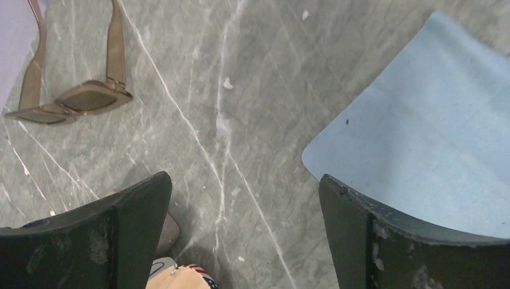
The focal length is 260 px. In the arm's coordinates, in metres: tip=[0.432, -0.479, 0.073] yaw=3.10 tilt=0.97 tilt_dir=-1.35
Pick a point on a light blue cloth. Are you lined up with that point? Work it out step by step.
Light blue cloth: at (418, 152)
Going straight down, the gripper lands at: (270, 171)
Offset right in the picture ≈ 0.096 m
Offset up in the picture ≈ 0.015 m
Picture right, in the arm's axes = (cos(yaw), sin(yaw)) = (cos(3.10), sin(3.10)) = (-0.999, 0.042)
Picture up, in the arm's axes = (-sin(yaw), cos(yaw)) = (-0.042, -0.999)
Move = offset right · picture right + offset up · picture up = 0.096 · (-0.999, 0.042) + 0.015 · (-0.042, -0.999) = (-0.097, -0.011) m
New position = tip + move = (0.432, -0.479) + (-0.097, -0.011) = (0.335, -0.490) m
Distance to move = √((-0.097)² + (-0.011)²) = 0.098 m
Lined up (within 0.02 m)? 0.098 ≥ 0.02, so no
